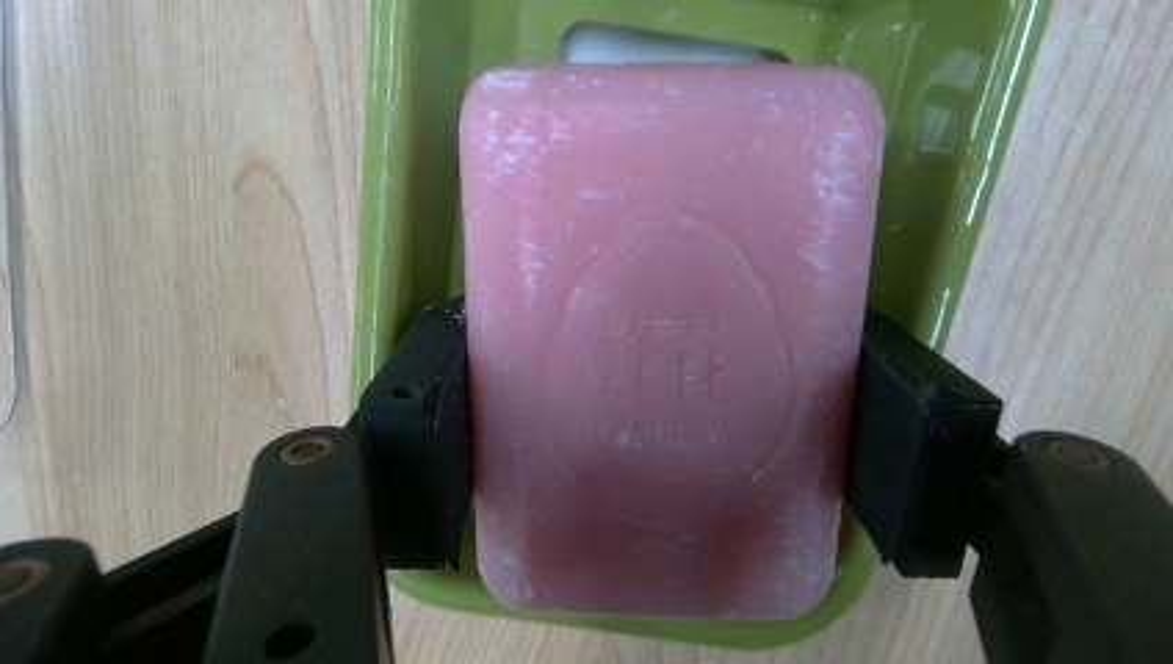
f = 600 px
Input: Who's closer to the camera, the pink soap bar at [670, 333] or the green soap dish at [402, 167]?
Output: pink soap bar
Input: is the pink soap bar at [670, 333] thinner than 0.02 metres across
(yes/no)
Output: No.
